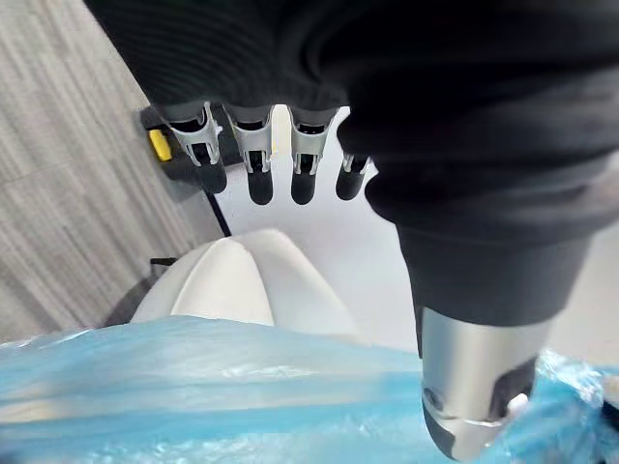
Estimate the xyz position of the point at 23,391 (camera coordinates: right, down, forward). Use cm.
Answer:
(-14.1, 7.2, 13.7)

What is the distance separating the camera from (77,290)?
0.72m

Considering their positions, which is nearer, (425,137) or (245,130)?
(425,137)

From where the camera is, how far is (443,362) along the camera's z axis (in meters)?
0.08

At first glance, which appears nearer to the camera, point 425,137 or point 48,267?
point 425,137

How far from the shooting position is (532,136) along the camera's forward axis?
0.155 ft

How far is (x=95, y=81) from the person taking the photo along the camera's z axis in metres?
0.91

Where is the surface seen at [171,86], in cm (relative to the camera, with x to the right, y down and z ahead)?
(-3.9, -4.2, 7.9)

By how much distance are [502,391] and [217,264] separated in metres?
0.72

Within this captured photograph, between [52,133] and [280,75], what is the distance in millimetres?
975

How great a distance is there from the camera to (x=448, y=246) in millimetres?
62

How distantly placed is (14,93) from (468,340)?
1019 mm

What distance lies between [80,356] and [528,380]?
21.3 centimetres

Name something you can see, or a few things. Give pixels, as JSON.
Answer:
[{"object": "blue bag", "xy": [241, 396]}]

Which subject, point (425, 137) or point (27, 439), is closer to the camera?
point (425, 137)

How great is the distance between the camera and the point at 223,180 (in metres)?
0.18

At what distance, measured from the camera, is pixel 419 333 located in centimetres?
8.7

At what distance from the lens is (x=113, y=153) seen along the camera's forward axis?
92.0cm
